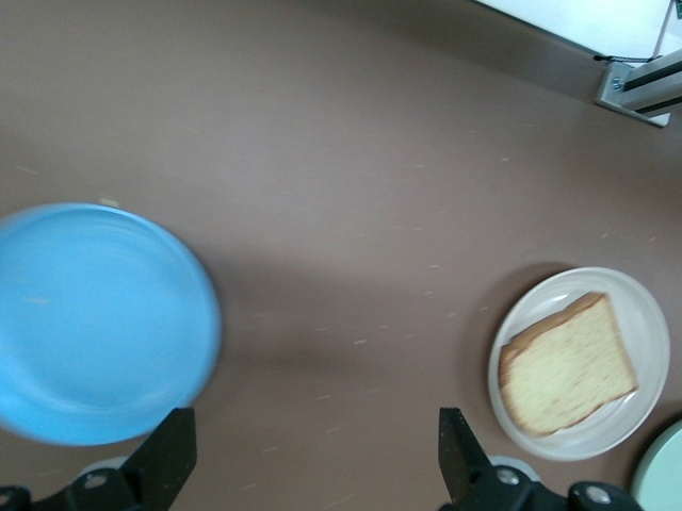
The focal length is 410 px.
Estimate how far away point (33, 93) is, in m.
0.330
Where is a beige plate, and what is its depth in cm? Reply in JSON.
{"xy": [650, 330], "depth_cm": 43.2}
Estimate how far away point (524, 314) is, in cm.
41.7
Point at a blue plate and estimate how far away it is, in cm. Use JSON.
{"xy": [96, 319], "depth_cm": 35.0}
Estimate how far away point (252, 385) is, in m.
0.386
